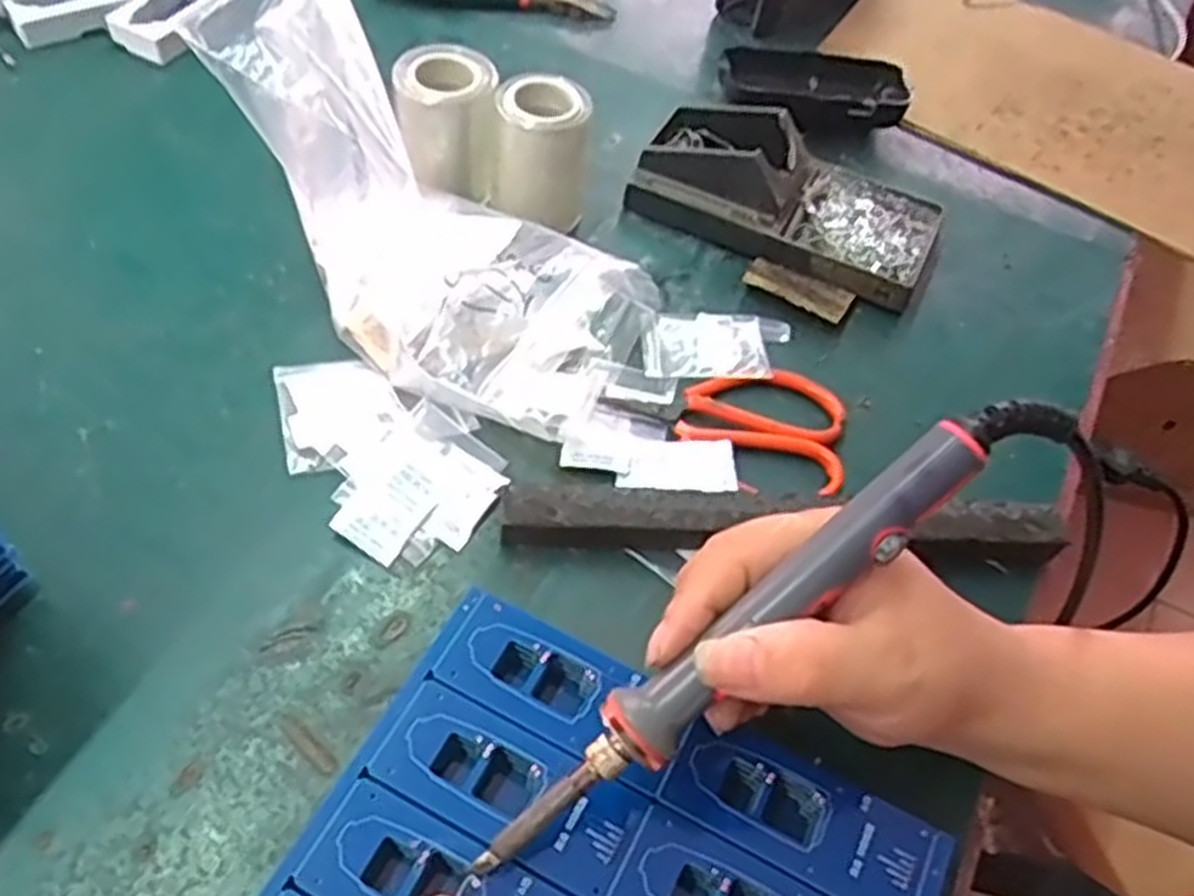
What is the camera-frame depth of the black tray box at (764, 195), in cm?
50.6
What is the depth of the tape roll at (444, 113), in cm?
48.5
